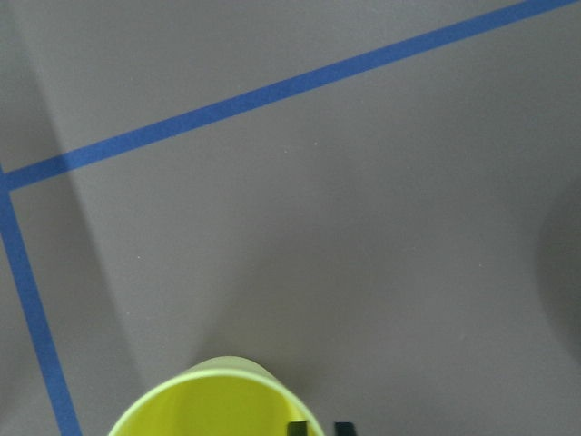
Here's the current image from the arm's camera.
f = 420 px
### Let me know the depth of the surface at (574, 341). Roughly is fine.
Around 0.22 metres

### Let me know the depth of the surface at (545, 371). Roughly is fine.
Around 0.22 metres

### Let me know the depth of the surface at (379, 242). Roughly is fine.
Around 0.22 metres

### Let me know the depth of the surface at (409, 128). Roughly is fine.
Around 0.23 metres

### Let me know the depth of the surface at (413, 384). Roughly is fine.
Around 0.22 metres

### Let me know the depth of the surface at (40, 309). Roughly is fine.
Around 0.21 metres

